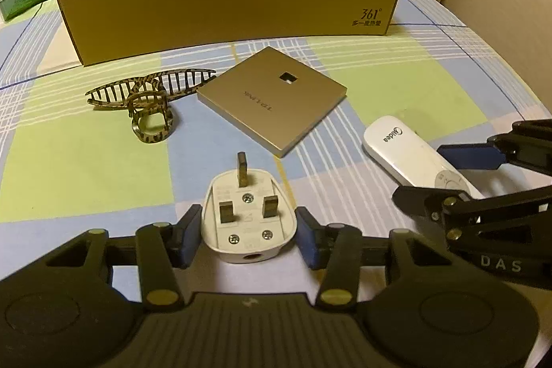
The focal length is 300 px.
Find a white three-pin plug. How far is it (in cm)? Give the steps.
Pixel: (248, 219)
Opposite edges: (210, 181), (280, 251)
Size in the image = sqrt((280 - 210)^2 + (251 - 181)^2) = 99 px
Real size: about 5.2 cm
Depth = focal length * real size / size in the image = 300 * 5.2 / 99 = 15.8 cm
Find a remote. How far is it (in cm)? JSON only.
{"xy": [409, 154], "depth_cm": 18.1}
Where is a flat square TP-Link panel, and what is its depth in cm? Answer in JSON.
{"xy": [272, 104], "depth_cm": 21.7}
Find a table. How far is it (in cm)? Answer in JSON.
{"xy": [79, 166], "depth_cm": 18.9}
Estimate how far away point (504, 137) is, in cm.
14.1
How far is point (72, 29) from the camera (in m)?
0.223
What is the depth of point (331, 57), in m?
0.271
